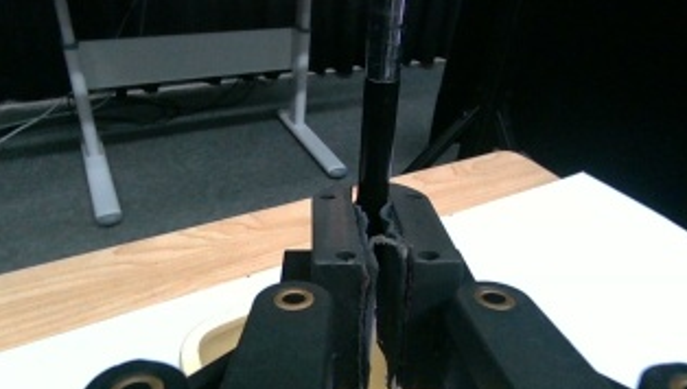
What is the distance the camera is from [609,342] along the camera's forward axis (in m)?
0.34

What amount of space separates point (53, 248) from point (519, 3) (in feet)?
4.41

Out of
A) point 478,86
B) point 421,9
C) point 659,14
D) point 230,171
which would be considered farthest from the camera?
point 421,9

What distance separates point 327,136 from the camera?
1833 mm

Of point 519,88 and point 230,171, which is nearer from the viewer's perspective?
point 519,88

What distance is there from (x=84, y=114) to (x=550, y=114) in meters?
1.34

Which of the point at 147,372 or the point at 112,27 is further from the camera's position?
the point at 112,27

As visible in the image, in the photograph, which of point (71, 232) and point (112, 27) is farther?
point (112, 27)

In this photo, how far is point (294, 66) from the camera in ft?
5.49

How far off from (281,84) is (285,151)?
599 millimetres

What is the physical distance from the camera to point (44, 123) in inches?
67.06

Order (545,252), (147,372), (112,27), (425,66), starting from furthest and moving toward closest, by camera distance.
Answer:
(425,66), (112,27), (545,252), (147,372)

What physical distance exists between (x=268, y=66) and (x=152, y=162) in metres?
0.52

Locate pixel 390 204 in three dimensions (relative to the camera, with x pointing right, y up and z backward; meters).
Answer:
(0.010, -0.002, -0.100)

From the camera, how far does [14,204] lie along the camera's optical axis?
4.334 feet

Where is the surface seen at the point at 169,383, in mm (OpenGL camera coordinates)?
(-21, -23, -56)

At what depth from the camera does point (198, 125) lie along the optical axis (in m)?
1.80

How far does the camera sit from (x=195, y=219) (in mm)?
1349

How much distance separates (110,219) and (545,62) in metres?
1.22

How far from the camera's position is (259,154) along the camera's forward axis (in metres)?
1.67

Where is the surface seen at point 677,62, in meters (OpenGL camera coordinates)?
(0.621, 0.246, -0.919)

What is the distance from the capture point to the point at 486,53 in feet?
4.41

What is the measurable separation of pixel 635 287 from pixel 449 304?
15.02 inches
